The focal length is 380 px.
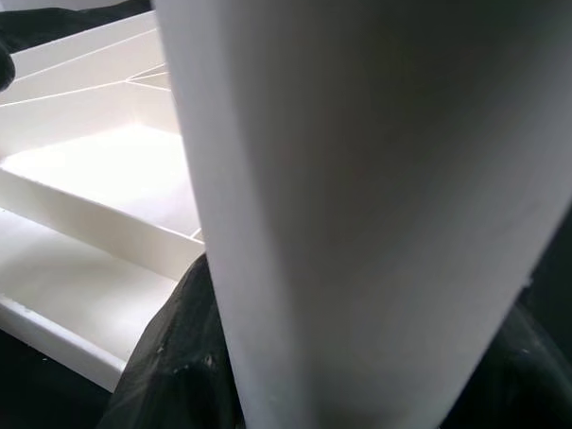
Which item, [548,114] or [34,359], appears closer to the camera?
[548,114]

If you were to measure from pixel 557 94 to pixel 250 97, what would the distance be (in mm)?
35

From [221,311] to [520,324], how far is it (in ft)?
0.158

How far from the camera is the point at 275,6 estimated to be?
3.9 centimetres

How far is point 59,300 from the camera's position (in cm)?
17.8

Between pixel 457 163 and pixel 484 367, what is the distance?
0.115 feet

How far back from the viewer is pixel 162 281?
0.612ft

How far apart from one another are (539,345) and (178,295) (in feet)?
0.194

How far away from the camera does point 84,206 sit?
189 millimetres

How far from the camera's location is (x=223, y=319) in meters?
0.063

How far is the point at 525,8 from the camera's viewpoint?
0.037 meters

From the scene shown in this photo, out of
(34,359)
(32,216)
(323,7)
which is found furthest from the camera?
(32,216)

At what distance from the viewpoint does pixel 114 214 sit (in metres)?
0.182

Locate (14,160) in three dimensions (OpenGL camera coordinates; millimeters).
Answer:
(-183, 37, -261)

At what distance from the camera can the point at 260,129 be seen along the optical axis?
47 mm

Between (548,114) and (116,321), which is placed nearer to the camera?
(548,114)

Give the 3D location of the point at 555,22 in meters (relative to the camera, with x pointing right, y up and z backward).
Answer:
(0.028, 0.020, -0.039)

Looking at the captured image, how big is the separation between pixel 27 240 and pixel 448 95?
0.749 ft

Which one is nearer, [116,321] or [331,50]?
[331,50]

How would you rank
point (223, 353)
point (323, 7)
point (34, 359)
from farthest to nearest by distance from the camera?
1. point (34, 359)
2. point (223, 353)
3. point (323, 7)

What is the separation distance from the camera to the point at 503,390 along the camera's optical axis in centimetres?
5.9

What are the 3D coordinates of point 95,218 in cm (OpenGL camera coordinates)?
(-9.3, -0.2, -18.9)
